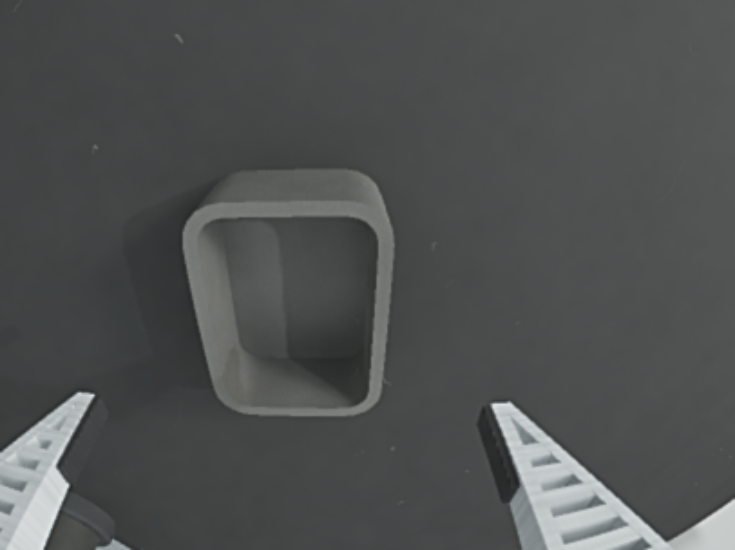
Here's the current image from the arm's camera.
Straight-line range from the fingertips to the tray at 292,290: 80 mm.
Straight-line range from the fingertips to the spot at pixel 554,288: 141 mm.
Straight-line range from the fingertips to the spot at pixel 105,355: 146 mm.
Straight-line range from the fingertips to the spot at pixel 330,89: 105 mm.
